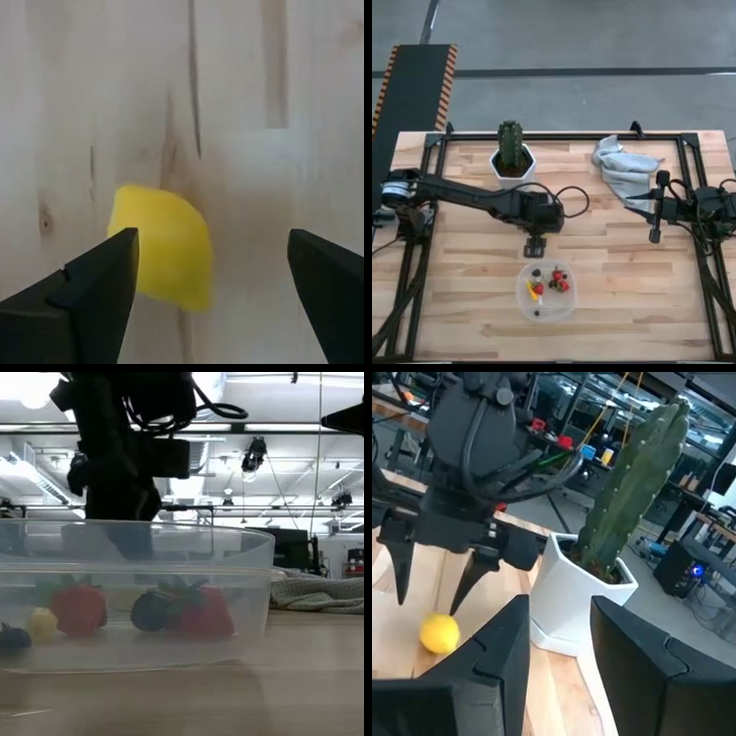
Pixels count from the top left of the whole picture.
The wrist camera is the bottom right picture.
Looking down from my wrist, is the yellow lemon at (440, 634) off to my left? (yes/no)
Yes
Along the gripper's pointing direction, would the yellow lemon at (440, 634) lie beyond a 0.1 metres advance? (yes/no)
Yes
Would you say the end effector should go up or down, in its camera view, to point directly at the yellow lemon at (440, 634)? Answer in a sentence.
Nudge it down.
